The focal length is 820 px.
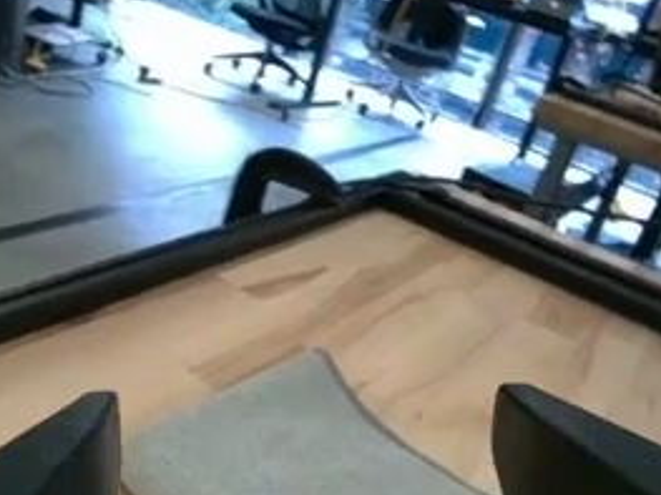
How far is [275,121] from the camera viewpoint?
15.847 feet

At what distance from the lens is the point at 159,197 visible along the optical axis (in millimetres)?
3223

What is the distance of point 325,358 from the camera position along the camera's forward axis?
455mm

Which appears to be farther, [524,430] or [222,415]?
[222,415]

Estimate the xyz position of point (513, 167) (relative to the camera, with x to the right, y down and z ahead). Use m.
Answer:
(0.655, -0.289, 3.088)

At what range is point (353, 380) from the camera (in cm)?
50.2

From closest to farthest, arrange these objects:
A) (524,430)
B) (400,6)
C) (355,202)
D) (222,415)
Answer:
(524,430), (222,415), (355,202), (400,6)

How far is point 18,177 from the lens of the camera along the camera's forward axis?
2.976 m

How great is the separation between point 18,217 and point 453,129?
338.2 cm

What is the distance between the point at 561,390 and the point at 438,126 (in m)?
5.018

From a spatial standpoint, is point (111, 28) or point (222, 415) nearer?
point (222, 415)

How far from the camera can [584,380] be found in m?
0.609

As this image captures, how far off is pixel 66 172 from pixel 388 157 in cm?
211.9

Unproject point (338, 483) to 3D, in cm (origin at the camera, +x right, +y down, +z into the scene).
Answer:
(0.3, 10.9, 37.4)

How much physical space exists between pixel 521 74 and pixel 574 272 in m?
4.555

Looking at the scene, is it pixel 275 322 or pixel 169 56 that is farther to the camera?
pixel 169 56

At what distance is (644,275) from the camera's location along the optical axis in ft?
2.817

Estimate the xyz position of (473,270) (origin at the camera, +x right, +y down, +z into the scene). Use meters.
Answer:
(0.126, 0.021, 0.755)

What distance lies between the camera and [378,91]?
555.3 centimetres

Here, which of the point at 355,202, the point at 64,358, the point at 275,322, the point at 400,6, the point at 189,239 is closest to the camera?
the point at 64,358

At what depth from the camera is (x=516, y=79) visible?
5133mm

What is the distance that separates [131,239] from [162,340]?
236.9 cm

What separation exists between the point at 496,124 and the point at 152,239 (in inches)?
118.96
